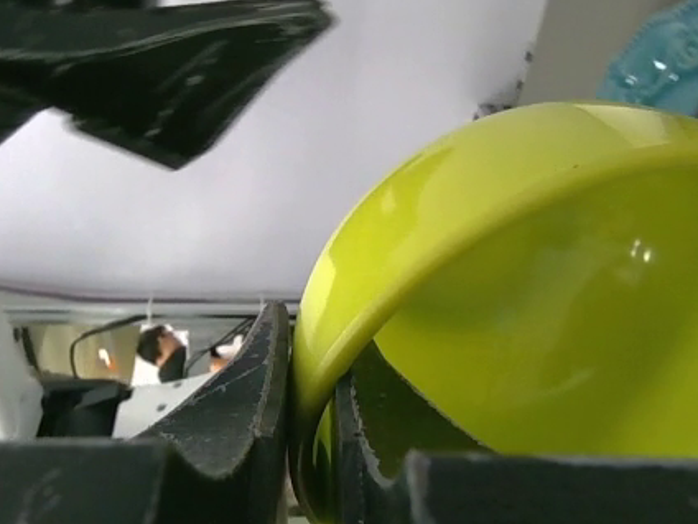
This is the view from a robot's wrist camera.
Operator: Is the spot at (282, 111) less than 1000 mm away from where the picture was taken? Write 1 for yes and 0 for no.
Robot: 1
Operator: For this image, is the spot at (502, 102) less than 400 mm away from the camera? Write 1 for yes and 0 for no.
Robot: 0
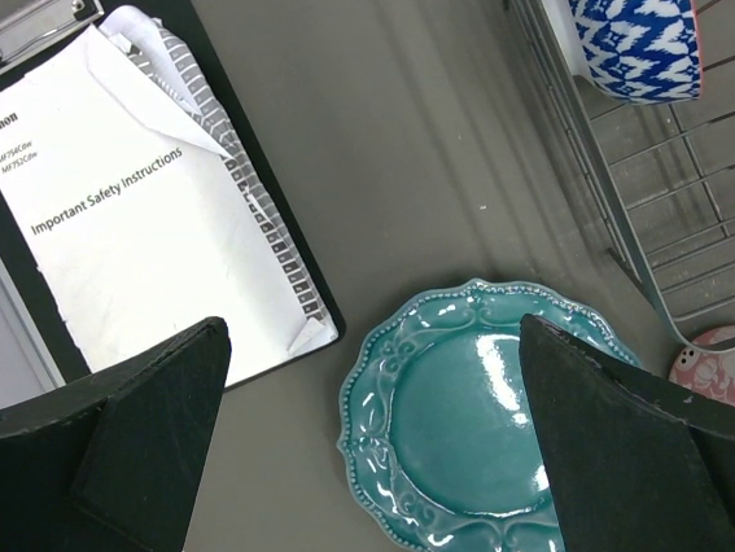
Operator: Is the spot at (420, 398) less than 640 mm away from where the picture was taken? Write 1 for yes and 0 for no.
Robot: 1
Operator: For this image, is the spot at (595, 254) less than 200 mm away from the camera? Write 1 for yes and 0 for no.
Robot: 0
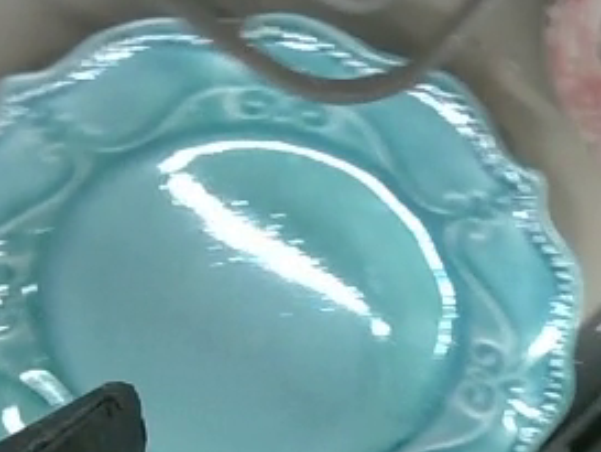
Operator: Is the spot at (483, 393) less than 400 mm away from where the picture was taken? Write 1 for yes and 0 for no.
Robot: 1
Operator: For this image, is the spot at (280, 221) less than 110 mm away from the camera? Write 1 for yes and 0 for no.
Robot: 0
